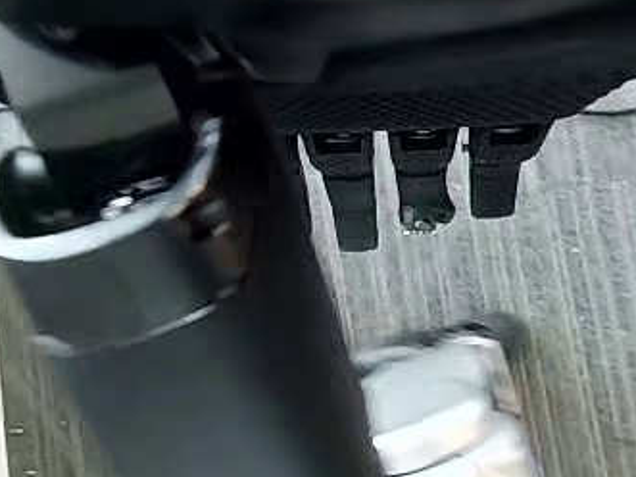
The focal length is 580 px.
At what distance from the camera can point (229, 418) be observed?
6.9 cm

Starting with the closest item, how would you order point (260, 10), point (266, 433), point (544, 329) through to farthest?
point (260, 10) < point (266, 433) < point (544, 329)

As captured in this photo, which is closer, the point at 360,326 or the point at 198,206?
the point at 198,206

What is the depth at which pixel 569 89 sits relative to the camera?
70 millimetres

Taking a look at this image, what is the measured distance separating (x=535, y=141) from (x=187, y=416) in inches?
3.97

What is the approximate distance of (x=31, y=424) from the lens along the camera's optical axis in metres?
0.762

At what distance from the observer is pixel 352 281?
2.223 feet

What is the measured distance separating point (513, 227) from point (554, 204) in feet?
0.163

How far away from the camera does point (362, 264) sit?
67.8 cm

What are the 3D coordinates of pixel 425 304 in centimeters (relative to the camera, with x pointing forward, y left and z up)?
(65.0, -12.3, -7.6)

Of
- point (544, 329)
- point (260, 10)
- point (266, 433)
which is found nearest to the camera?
point (260, 10)

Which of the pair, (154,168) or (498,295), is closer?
(154,168)

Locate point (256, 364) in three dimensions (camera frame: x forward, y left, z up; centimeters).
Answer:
(6.7, 0.7, -1.5)

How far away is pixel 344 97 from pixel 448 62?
0.014 m

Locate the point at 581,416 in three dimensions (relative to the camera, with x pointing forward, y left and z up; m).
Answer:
(0.587, -0.280, -0.189)

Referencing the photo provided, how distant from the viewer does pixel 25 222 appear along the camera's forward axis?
64mm

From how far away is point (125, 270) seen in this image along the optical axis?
0.193 feet

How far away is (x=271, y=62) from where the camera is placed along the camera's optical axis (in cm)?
6.0

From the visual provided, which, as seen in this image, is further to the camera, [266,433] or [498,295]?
[498,295]

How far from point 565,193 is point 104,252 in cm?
64.3

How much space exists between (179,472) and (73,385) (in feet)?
0.056

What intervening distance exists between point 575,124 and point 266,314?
65.3 centimetres

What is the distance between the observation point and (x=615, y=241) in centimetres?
60.6
